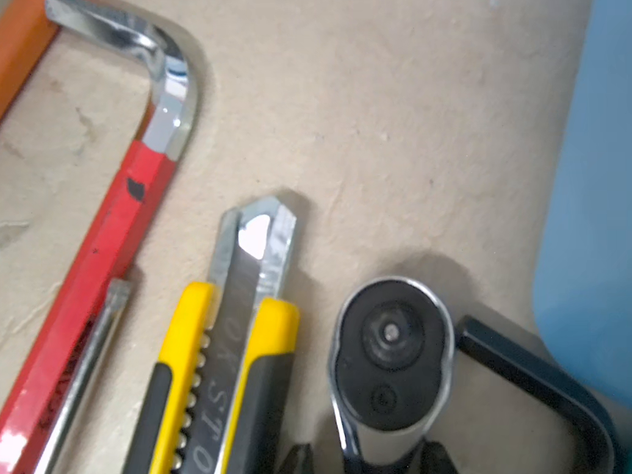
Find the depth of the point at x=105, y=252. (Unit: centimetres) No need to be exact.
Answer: Close to 11 cm.
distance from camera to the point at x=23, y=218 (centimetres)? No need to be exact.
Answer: Roughly 13 cm from the viewpoint.
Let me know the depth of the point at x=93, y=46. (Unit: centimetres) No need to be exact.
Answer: I'd estimate 13 cm.
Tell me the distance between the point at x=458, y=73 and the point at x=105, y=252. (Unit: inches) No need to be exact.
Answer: Just about 4 in.
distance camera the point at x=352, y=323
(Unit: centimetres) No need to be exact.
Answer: The point at x=352, y=323 sits about 9 cm away.
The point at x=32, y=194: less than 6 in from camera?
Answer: yes
